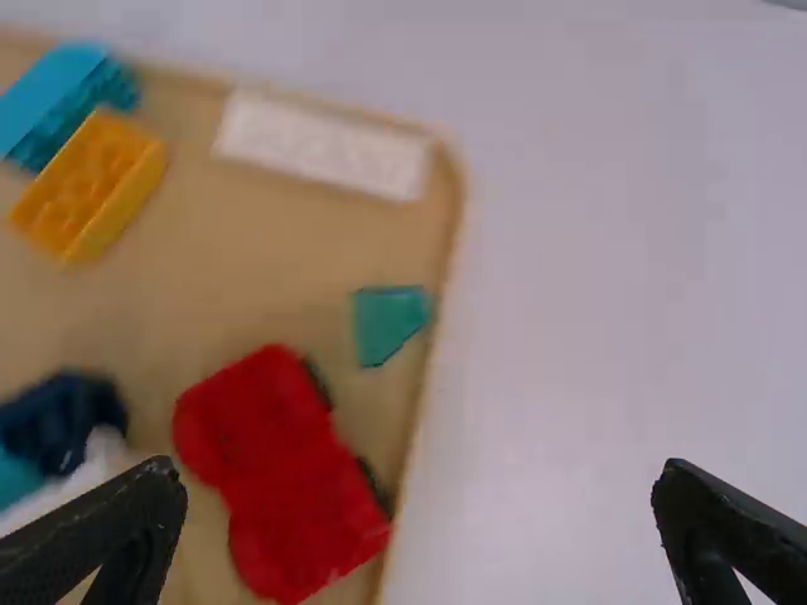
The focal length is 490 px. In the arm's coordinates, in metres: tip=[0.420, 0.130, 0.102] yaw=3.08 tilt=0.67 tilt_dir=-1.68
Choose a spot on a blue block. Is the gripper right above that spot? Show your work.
Blue block: pixel (63, 102)
Going straight down, the gripper lands at: (404, 443)
Offset right in the image ≈ -0.146 m
Offset up in the image ≈ 0.143 m
Image right, in the arm's axes = (cos(yaw), sin(yaw)) = (cos(3.08), sin(3.08)) = (-0.998, 0.062)
Image up, in the arm's axes = (-sin(yaw), cos(yaw)) = (-0.062, -0.998)
Move = offset right · image right + offset up · image up = -0.146 · (-0.998, 0.062) + 0.143 · (-0.062, -0.998) = (0.137, -0.152) m
New position = tip + move = (0.420, 0.130) + (0.137, -0.152) = (0.557, -0.022) m
Distance to move = √(0.137² + (-0.152)²) = 0.205 m
Lined up (within 0.02 m)? 0.205 ≥ 0.02, so no
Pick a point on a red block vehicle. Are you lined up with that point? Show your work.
Red block vehicle: pixel (284, 473)
Going straight down, the gripper lands at: (404, 443)
Offset right in the image ≈ -0.047 m
Offset up in the image ≈ -0.009 m
Image right, in the arm's axes = (cos(yaw), sin(yaw)) = (cos(3.08), sin(3.08)) = (-0.998, 0.062)
Image up, in the arm's axes = (-sin(yaw), cos(yaw)) = (-0.062, -0.998)
Move = offset right · image right + offset up · image up = -0.047 · (-0.998, 0.062) + (-0.009) · (-0.062, -0.998) = (0.047, 0.006) m
New position = tip + move = (0.420, 0.130) + (0.047, 0.006) = (0.467, 0.136) m
Distance to move = √(0.047² + 0.006²) = 0.047 m
Lined up (within 0.02 m)? 0.047 ≥ 0.02, so no
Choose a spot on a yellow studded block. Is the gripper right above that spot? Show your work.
Yellow studded block: pixel (88, 188)
Going straight down, the gripper lands at: (404, 443)
Offset right in the image ≈ -0.136 m
Offset up in the image ≈ 0.108 m
Image right, in the arm's axes = (cos(yaw), sin(yaw)) = (cos(3.08), sin(3.08)) = (-0.998, 0.062)
Image up, in the arm's axes = (-sin(yaw), cos(yaw)) = (-0.062, -0.998)
Move = offset right · image right + offset up · image up = -0.136 · (-0.998, 0.062) + 0.108 · (-0.062, -0.998) = (0.129, -0.116) m
New position = tip + move = (0.420, 0.130) + (0.129, -0.116) = (0.549, 0.014) m
Distance to move = √(0.129² + (-0.116)²) = 0.173 m
Lined up (within 0.02 m)? 0.173 ≥ 0.02, so no
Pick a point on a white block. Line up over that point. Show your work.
White block: pixel (324, 144)
Going straight down, the gripper lands at: (404, 443)
Offset right in the image ≈ -0.037 m
Offset up in the image ≈ 0.135 m
Image right, in the arm's axes = (cos(yaw), sin(yaw)) = (cos(3.08), sin(3.08)) = (-0.998, 0.062)
Image up, in the arm's axes = (-sin(yaw), cos(yaw)) = (-0.062, -0.998)
Move = offset right · image right + offset up · image up = -0.037 · (-0.998, 0.062) + 0.135 · (-0.062, -0.998) = (0.029, -0.137) m
New position = tip + move = (0.420, 0.130) + (0.029, -0.137) = (0.449, -0.007) m
Distance to move = √(0.029² + (-0.137)²) = 0.140 m
Lined up before moving (within 0.02 m)? 0.140 ≥ 0.02, so no
